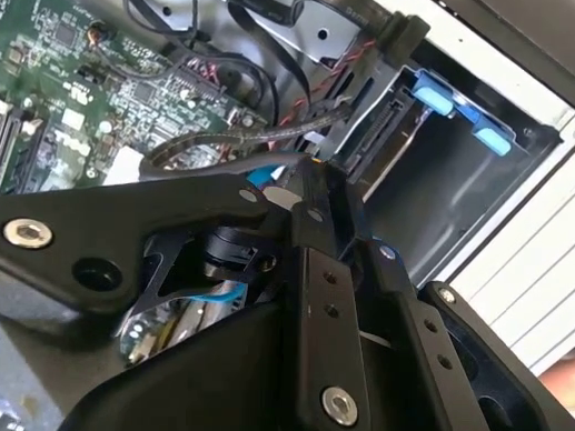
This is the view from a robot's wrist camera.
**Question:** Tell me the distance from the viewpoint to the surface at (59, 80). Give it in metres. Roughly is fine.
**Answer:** about 0.31 metres

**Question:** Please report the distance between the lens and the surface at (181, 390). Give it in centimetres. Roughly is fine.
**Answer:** about 7 centimetres

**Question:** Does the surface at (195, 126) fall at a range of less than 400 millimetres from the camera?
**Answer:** yep

